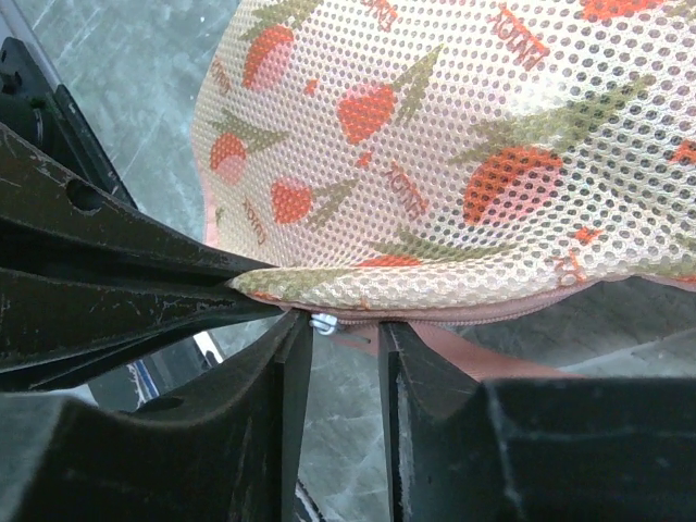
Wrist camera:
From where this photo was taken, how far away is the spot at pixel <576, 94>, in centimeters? approximately 11.8 centimeters
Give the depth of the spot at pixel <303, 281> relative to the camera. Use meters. approximately 0.135 meters
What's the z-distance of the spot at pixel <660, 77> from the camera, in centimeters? approximately 10.7 centimeters
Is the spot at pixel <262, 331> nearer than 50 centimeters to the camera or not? yep
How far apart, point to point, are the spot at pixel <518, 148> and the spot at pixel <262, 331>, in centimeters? approximately 16.4 centimeters
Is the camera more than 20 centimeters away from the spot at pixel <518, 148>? nope
